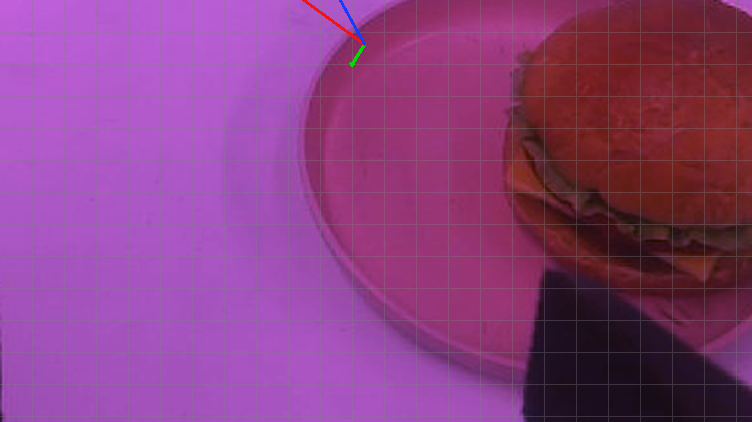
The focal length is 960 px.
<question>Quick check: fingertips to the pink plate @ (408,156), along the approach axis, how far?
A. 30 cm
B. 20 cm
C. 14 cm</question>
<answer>A. 30 cm</answer>
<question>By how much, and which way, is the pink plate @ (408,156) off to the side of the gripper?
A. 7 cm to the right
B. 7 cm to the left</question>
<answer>A. 7 cm to the right</answer>
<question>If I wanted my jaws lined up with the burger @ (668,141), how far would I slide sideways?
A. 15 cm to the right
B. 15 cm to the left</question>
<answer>A. 15 cm to the right</answer>
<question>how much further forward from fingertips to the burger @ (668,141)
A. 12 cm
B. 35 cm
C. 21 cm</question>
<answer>C. 21 cm</answer>
